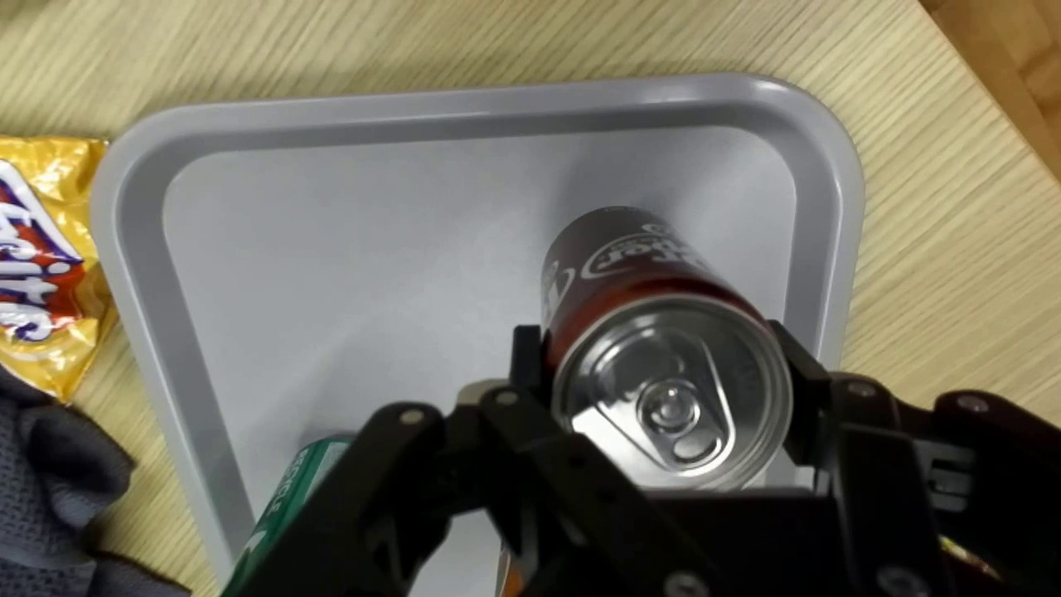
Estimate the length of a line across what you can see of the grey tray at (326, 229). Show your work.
Real size ~ 30.7 cm
Edges: (139, 364), (837, 120)
Size in the image = sqrt((837 - 139)**2 + (364 - 120)**2) = 739 px
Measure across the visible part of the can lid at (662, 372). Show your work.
Real size ~ 5.1 cm
Edges: (599, 320), (769, 460)
Size in the image = sqrt((769 - 599)**2 + (460 - 320)**2) = 220 px
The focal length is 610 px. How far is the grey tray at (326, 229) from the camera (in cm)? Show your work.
Distance = focal length * real size / size in the image = 610 * 30.7 / 739 = 25.3 cm
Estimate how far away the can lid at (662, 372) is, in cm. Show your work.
Distance = focal length * real size / size in the image = 610 * 5.1 / 220 = 14.1 cm
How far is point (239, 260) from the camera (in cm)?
26.9
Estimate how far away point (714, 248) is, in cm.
26.0
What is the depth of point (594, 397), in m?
0.14
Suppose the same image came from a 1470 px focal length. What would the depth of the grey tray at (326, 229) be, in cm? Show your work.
Distance = focal length * real size / size in the image = 1470 * 30.7 / 739 = 61.1 cm
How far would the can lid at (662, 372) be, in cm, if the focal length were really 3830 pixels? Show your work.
Distance = focal length * real size / size in the image = 3830 * 5.1 / 220 = 88.8 cm
